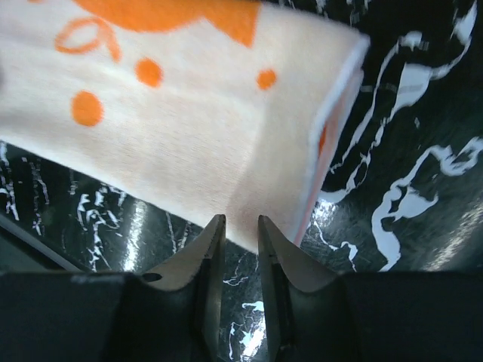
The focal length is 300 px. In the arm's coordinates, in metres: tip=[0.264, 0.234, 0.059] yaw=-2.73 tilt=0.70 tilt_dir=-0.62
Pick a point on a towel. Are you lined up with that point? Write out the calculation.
Towel: at (205, 107)
Going straight down, the gripper lands at: (254, 210)
Gap right in the image ≈ -0.030 m
Gap up in the image ≈ 0.056 m
Image right, in the arm's axes = (cos(yaw), sin(yaw)) = (cos(-2.73), sin(-2.73)) = (-0.916, -0.400)
Image up, in the arm's axes = (-sin(yaw), cos(yaw)) = (0.400, -0.916)
Move = gap right × image right + gap up × image up = -0.030 × (-0.916, -0.400) + 0.056 × (0.400, -0.916) = (0.050, -0.039) m
Goal = tip + move = (0.264, 0.234) + (0.050, -0.039) = (0.314, 0.195) m
Distance to move = √(0.050² + (-0.039)²) = 0.063 m
Lined up (within 0.02 m)? 0.063 ≥ 0.02, so no
